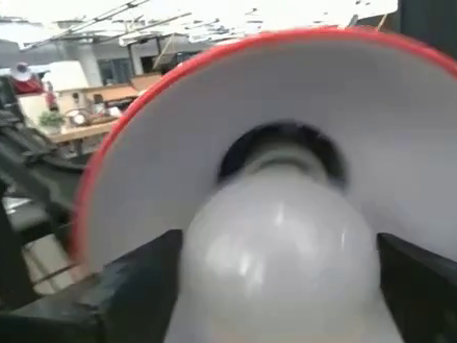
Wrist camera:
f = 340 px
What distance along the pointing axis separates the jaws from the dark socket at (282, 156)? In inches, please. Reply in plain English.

In the pointing direction, the distance still to close between the jaws and the dark socket at (282, 156) is 1.0 in.

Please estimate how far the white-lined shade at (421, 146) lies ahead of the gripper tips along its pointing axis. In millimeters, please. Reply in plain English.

In the gripper's forward direction, the gap from the tips to the white-lined shade at (421, 146) measures 17 mm.

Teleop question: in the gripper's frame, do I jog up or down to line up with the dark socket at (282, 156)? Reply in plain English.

In the gripper's frame, pointing straight at the dark socket at (282, 156) requires the gripper to move up.

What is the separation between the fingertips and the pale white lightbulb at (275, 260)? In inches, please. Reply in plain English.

Measured at the fingertips, my distance to the pale white lightbulb at (275, 260) is 0.8 in.

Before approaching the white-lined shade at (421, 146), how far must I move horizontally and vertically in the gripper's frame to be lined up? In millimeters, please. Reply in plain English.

The in-plane displacement from the gripper axis to the white-lined shade at (421, 146) amounts to 48 mm right and 29 mm up.

